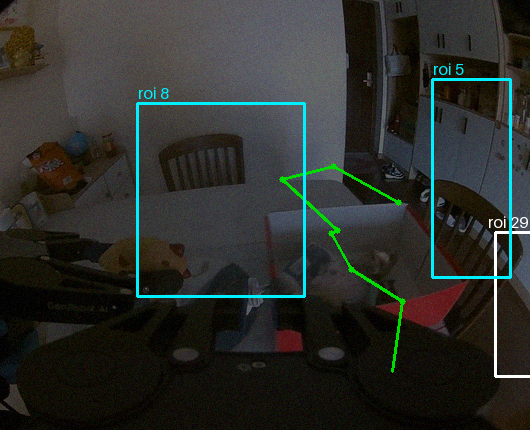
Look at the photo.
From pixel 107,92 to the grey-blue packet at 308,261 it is fifty-five inches.
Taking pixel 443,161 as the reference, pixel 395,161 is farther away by thirty-four inches.
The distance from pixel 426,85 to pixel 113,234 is one hundred ten inches.
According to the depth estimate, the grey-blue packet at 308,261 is fifteen inches from the camera.
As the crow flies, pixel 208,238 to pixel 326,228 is ten inches.
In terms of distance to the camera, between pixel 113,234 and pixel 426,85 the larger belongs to pixel 426,85.
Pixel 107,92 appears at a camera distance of forty-one inches.
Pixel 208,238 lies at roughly twenty-two inches from the camera.
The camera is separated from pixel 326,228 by seventeen inches.
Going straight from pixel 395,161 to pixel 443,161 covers thirty-five inches.
